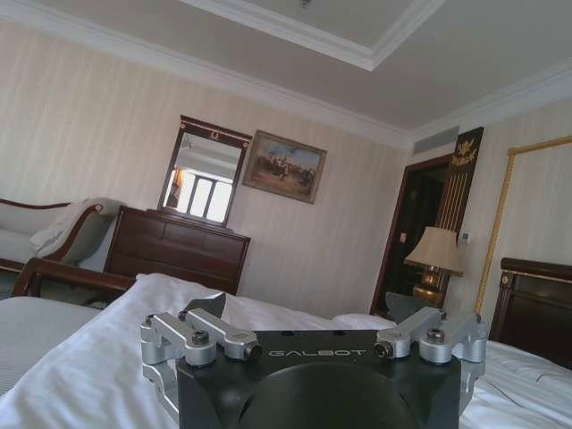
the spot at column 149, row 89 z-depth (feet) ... 11.7
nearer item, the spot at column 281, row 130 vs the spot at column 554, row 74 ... spot at column 554, row 74
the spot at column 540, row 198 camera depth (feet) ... 7.4
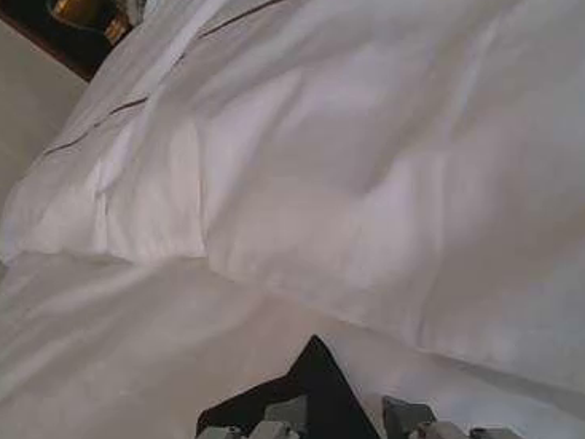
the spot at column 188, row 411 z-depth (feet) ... 1.1
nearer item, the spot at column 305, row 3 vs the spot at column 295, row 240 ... spot at column 295, row 240
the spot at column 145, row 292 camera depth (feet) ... 1.7
